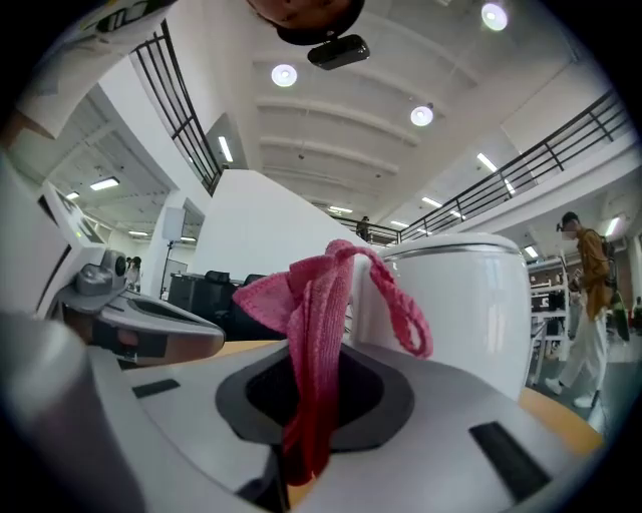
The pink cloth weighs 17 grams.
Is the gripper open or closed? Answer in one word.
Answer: Closed
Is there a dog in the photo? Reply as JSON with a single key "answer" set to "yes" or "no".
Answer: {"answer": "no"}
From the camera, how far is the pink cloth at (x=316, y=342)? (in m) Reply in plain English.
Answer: I'd estimate 0.080 m.
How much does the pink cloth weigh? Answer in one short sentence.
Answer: The pink cloth weighs 17 grams.
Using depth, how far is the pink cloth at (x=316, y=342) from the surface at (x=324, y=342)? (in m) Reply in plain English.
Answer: Straight line: 0.005 m.
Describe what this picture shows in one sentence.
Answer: A wide-angle view from a gripper shows a pink cloth with a loop hanging in front of the camera, with white appliances behind it in a large indoor hall with railings and ceiling lights.
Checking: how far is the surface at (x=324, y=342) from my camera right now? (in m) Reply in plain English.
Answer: Close to 0.080 m.
